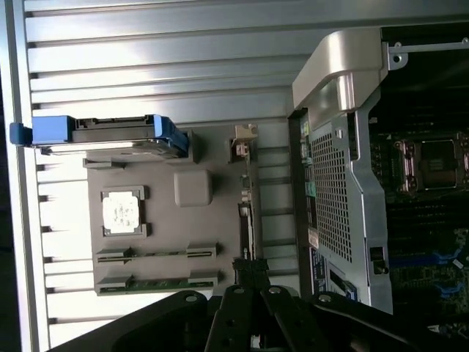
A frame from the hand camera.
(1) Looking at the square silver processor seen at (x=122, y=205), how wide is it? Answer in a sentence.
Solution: The estimated width of the square silver processor seen at (x=122, y=205) is 5 cm.
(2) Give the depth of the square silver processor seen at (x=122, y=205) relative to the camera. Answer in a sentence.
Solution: The distance from the camera to the square silver processor seen at (x=122, y=205) is 35 cm.
